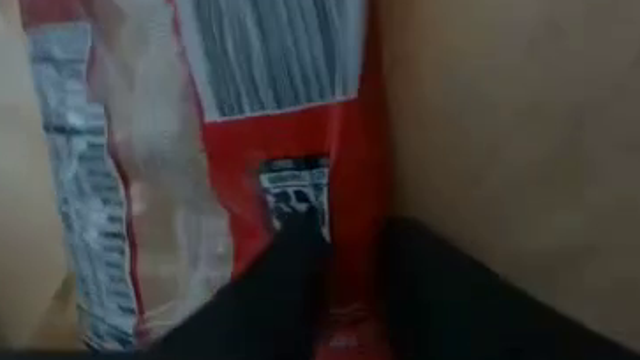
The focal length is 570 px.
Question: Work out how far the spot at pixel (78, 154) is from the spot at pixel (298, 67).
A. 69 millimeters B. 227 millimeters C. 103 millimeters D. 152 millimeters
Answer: A. 69 millimeters

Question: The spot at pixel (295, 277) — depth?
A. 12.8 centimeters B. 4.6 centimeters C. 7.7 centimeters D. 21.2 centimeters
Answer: C. 7.7 centimeters

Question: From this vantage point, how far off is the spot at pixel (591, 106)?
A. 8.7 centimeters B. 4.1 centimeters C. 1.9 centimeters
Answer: A. 8.7 centimeters

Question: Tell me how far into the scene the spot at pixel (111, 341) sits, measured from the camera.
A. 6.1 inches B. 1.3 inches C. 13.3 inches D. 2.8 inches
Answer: A. 6.1 inches

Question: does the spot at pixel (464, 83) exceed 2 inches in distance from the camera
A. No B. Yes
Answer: B. Yes

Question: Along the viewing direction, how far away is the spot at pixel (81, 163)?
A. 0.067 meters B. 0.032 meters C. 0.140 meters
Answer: C. 0.140 meters

